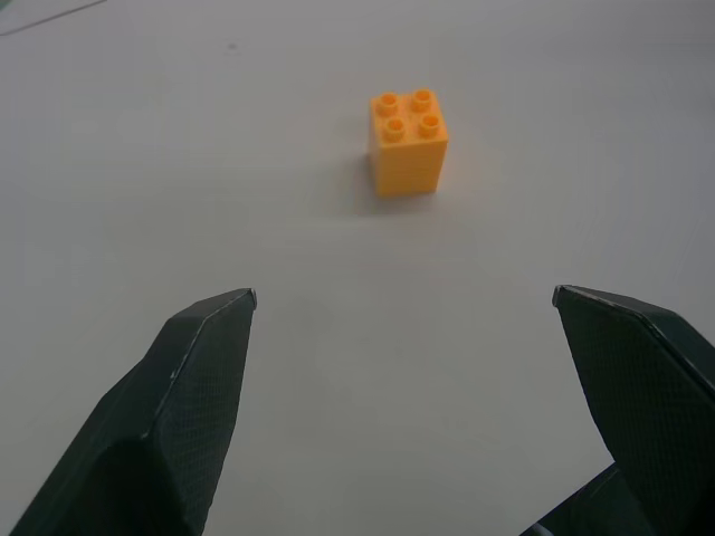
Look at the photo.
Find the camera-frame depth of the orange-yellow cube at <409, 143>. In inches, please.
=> 7.2 inches.
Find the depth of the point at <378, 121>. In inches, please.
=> 7.5 inches.
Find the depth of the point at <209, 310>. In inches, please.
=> 3.1 inches.
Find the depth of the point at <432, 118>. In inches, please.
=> 7.3 inches.
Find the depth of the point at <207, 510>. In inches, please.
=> 2.7 inches.
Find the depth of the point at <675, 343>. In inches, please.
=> 2.5 inches.
